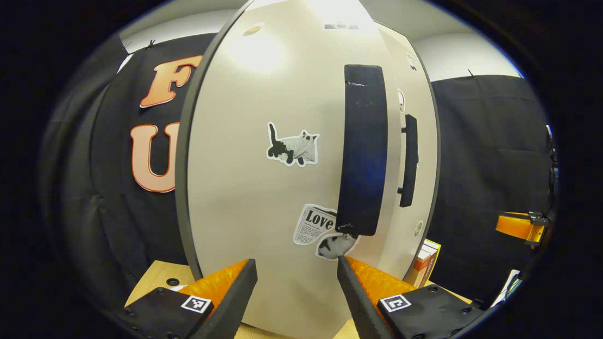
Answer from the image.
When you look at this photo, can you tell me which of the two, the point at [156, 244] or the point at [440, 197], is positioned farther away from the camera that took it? the point at [440, 197]
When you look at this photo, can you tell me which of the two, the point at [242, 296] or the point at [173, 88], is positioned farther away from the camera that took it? the point at [173, 88]
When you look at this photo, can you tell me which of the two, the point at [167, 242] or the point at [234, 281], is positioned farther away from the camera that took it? the point at [167, 242]
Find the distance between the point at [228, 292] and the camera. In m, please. 0.076 m
